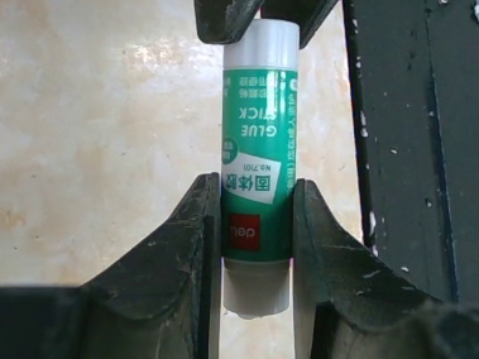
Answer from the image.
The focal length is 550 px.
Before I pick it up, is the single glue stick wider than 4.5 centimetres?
no
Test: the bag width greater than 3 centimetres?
not found
